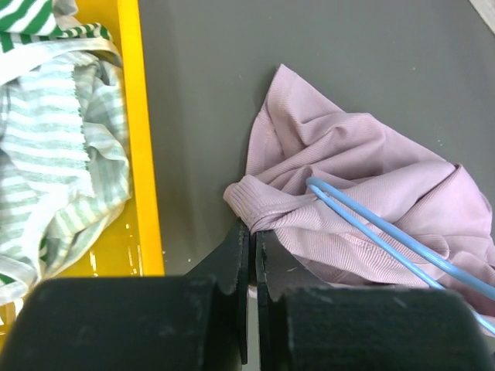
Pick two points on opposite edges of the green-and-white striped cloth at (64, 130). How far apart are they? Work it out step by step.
Actual span: about 14.8 cm
Opposite edges: (64, 39), (64, 268)
Apparent span = 268 - 39 = 229 px
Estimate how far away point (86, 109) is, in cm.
17.5
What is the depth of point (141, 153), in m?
0.18
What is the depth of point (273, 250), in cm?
10.0
